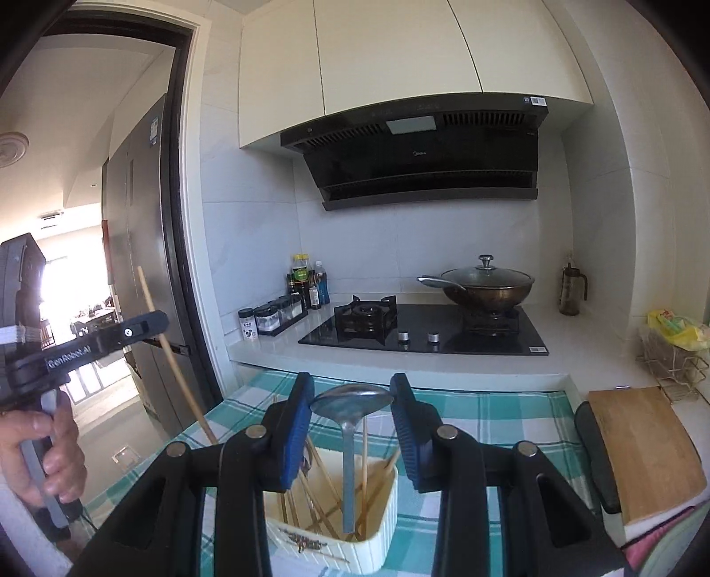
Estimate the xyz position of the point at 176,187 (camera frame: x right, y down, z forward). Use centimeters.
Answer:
(-55.7, -38.4, 68.1)

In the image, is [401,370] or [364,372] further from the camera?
[364,372]

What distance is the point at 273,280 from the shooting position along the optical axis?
1.116 meters

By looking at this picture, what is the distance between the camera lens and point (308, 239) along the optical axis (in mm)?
1283

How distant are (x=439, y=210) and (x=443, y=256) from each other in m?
0.191

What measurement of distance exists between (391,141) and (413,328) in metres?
0.659

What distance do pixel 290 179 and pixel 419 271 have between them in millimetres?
747

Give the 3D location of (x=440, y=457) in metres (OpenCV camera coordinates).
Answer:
(0.026, 0.043, 0.067)

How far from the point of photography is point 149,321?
6.78 inches

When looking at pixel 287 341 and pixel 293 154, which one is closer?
pixel 287 341

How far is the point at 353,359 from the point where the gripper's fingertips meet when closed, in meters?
0.603

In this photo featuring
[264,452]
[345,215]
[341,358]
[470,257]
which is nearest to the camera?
[264,452]

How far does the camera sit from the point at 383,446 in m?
0.470

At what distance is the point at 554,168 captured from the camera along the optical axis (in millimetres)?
769

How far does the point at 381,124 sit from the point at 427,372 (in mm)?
747

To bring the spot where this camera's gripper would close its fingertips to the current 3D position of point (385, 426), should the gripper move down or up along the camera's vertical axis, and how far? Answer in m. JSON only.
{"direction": "down", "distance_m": 0.211}

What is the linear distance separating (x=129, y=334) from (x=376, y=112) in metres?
0.834

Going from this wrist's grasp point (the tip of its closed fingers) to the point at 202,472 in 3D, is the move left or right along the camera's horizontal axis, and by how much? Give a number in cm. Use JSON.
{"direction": "left", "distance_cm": 4.4}

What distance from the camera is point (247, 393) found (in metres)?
0.688

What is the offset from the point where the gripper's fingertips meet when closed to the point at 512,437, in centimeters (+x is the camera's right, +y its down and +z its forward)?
(31.3, 21.6, 28.7)

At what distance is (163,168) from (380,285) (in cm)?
101.7

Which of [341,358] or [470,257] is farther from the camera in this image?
[470,257]

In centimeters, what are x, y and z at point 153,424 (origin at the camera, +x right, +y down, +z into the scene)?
(-151.9, 90.5, 155.0)

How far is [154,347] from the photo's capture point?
106.1 centimetres

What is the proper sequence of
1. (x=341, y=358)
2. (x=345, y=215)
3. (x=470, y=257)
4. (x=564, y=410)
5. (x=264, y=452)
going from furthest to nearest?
(x=345, y=215) → (x=470, y=257) → (x=341, y=358) → (x=564, y=410) → (x=264, y=452)

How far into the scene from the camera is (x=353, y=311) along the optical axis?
979 millimetres

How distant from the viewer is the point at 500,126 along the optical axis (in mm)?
649
